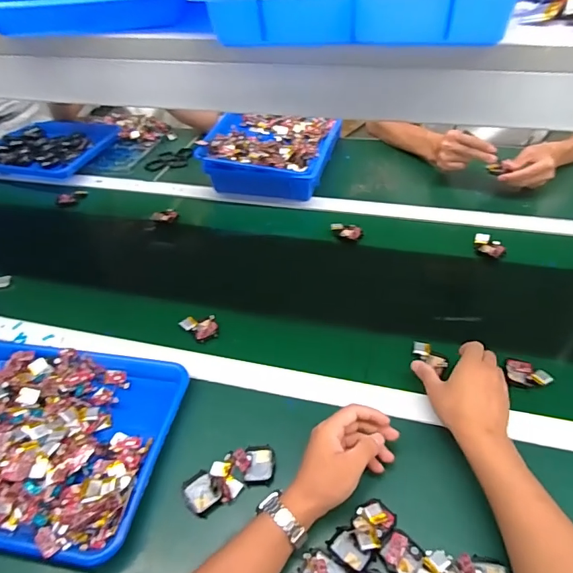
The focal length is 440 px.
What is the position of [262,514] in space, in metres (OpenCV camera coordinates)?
(-0.023, 0.231, 0.434)

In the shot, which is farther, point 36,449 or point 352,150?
point 352,150

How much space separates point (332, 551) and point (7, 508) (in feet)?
1.18

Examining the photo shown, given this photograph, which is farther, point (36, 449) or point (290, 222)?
point (290, 222)

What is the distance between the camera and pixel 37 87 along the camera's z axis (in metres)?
0.41

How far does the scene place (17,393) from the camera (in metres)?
0.56

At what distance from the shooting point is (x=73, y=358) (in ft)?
1.99

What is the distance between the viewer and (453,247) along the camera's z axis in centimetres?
76.6

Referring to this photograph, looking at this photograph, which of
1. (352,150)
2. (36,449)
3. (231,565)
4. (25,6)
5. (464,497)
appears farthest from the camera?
(352,150)

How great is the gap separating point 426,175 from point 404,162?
65 millimetres

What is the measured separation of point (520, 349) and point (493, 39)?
1.00 m

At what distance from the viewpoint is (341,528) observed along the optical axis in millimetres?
450

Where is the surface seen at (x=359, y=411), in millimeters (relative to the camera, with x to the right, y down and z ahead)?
(81, 139, 473)

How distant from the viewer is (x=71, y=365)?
606 mm

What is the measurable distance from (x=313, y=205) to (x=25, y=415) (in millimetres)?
619

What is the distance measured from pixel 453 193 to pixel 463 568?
73.9 centimetres

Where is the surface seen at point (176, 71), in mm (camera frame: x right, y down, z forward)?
(-93, -182, 380)

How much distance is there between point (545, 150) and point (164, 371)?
0.79 metres

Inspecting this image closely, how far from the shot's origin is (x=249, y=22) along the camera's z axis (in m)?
0.30

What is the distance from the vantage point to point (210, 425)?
559mm

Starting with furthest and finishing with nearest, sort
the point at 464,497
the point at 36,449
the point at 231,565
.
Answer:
the point at 36,449 → the point at 464,497 → the point at 231,565

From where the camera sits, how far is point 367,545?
1.390 feet

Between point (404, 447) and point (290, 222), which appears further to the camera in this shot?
point (290, 222)
